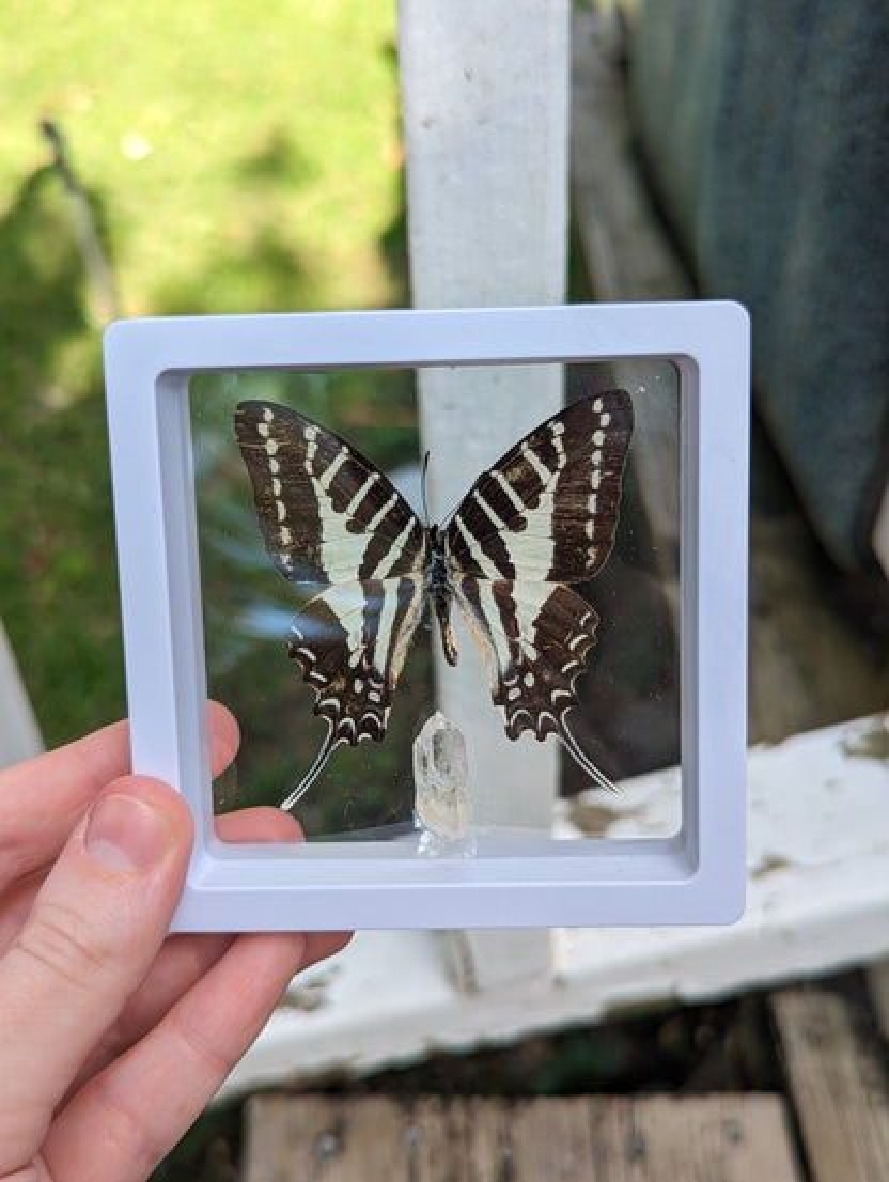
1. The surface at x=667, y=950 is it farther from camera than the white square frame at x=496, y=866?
Yes
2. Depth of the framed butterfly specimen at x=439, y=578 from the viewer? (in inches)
11.1 in
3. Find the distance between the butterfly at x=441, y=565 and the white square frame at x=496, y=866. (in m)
0.055 m
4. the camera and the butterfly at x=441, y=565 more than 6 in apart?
Yes
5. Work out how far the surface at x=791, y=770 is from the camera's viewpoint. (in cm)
40.1 cm
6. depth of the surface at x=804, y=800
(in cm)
40.0 cm
